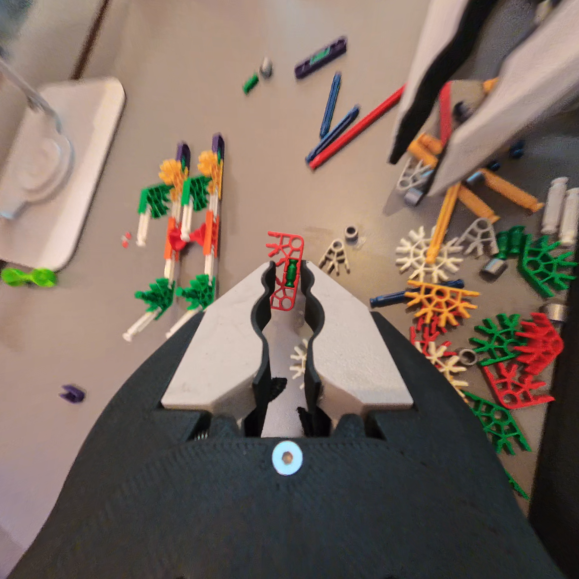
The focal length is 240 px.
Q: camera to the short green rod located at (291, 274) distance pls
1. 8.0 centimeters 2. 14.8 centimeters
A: 2
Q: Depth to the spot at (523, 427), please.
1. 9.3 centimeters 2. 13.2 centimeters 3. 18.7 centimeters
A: 2
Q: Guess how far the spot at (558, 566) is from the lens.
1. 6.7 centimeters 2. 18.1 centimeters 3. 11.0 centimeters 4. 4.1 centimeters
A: 3
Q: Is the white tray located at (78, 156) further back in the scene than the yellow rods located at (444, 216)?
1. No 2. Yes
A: 2
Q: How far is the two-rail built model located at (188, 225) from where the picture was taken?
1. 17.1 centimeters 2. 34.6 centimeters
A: 1
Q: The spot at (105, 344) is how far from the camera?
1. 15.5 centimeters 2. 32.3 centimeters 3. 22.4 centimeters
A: 3
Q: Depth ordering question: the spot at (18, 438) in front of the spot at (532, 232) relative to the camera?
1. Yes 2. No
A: 2
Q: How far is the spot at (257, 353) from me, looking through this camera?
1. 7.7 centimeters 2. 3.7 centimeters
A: 1
